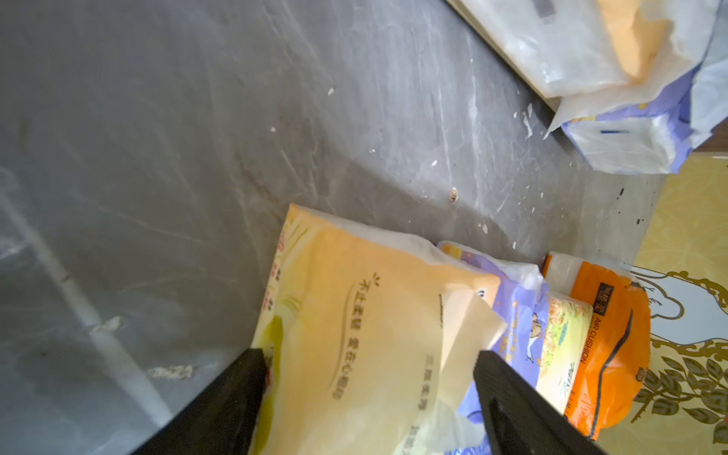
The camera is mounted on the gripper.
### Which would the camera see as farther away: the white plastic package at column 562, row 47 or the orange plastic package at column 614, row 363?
My answer is the orange plastic package.

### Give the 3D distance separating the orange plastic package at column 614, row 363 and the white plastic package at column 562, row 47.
Somewhere around 25.9 cm.

